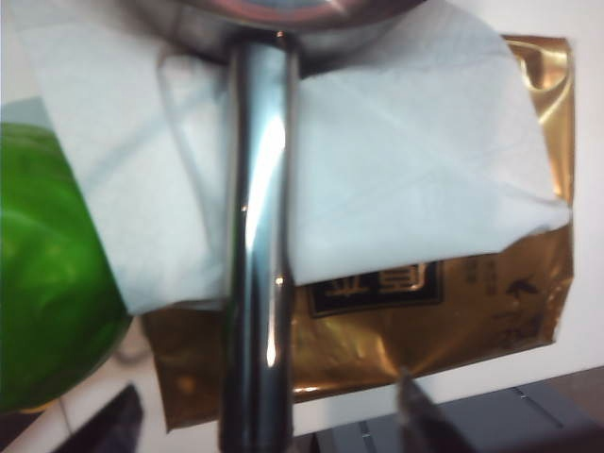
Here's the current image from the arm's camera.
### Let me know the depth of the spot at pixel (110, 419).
The spot at pixel (110, 419) sits about 10.0cm away.

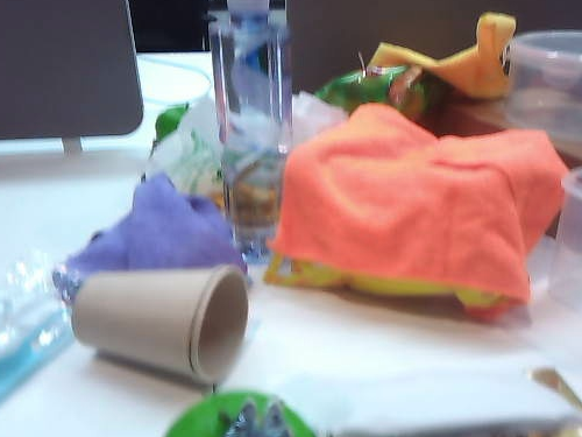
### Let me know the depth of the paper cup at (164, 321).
The paper cup at (164, 321) sits about 29.6cm away.

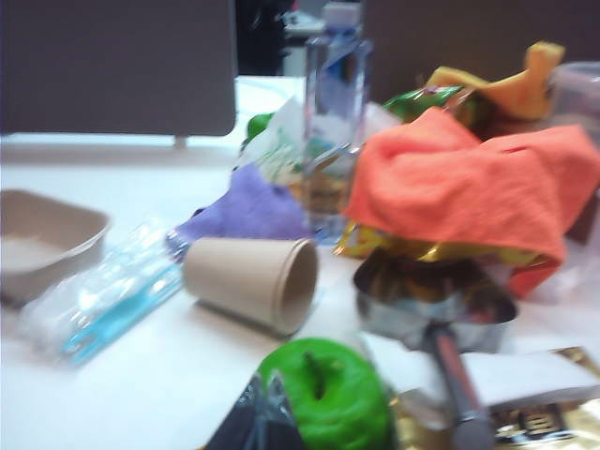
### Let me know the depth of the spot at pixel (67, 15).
The spot at pixel (67, 15) sits about 58.0cm away.

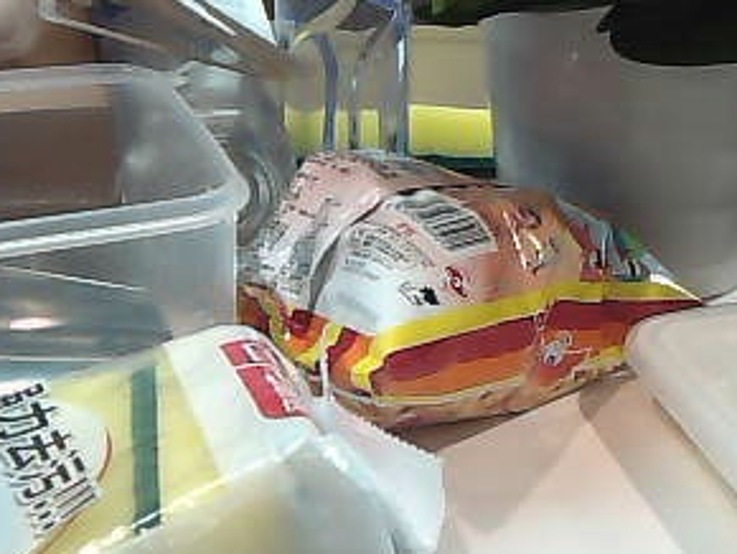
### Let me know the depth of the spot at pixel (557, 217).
The spot at pixel (557, 217) sits about 41.3cm away.

